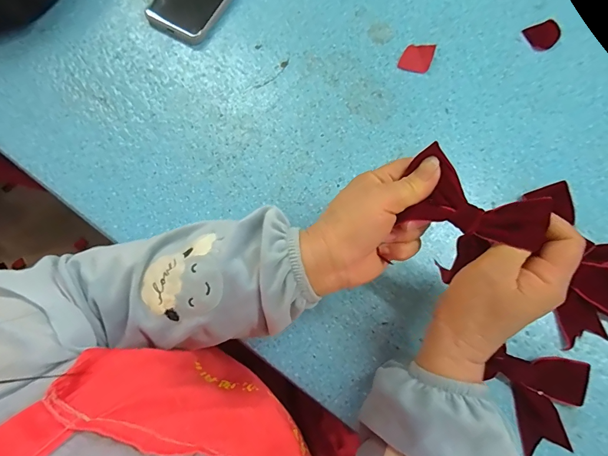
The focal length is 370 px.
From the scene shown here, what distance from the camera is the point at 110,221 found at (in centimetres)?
38.4

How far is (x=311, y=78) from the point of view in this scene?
42.0 centimetres

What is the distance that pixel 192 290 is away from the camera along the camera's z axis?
0.887 ft

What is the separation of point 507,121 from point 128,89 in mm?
421

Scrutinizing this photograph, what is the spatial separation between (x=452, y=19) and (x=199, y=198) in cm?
35.8

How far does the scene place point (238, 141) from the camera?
405mm

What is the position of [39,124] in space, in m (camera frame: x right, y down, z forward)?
(-0.291, -0.114, 0.412)

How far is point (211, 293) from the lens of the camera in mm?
270

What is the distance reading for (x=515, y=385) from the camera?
1.112 ft

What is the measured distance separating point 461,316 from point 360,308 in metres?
0.114

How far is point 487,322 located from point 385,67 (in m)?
0.303

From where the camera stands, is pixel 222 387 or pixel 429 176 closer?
pixel 429 176

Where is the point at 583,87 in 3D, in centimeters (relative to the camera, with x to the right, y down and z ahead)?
(31.1, -15.6, 41.6)

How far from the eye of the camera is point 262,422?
258 mm

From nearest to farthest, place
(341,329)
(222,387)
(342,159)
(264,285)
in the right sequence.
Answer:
(264,285) < (222,387) < (341,329) < (342,159)

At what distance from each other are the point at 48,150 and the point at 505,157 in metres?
0.490

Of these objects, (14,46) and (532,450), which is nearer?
(532,450)

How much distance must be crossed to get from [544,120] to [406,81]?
0.155 metres

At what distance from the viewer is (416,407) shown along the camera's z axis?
26.0 centimetres

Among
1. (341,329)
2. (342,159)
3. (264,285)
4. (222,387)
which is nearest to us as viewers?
(264,285)

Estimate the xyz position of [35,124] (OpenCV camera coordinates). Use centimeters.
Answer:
(-29.5, -11.4, 41.1)

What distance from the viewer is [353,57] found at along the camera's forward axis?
43.0 centimetres

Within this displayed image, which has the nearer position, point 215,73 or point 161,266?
point 161,266
